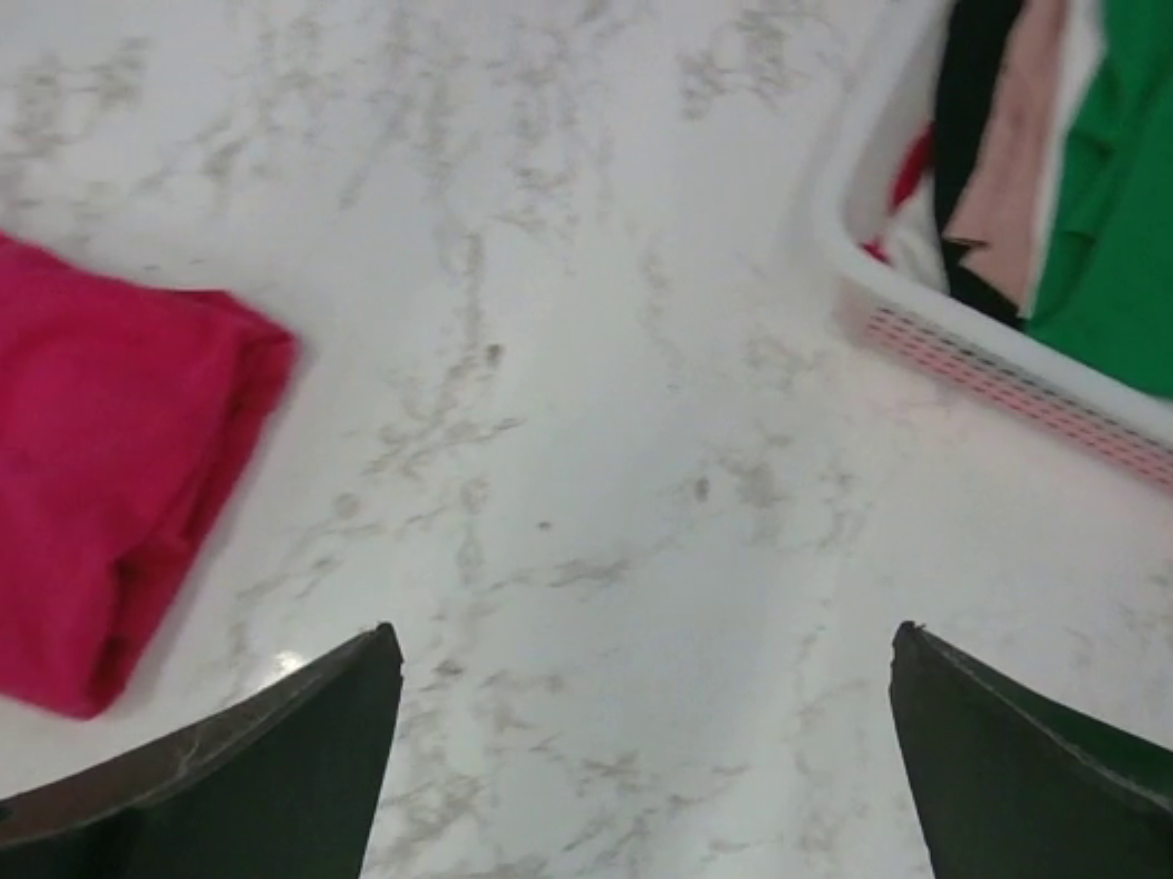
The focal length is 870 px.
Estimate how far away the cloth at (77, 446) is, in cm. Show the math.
Real size ≈ 19.1 cm
Opposite edges: (11, 695), (122, 280)
Size in pixels = √((122 − 11)² + (695 − 280)²) = 430 px
Distance = focal length × real size / size in pixels = 870 × 19.1 / 430 = 38.6 cm
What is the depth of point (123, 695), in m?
0.394
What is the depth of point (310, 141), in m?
0.477
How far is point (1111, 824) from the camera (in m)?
0.079
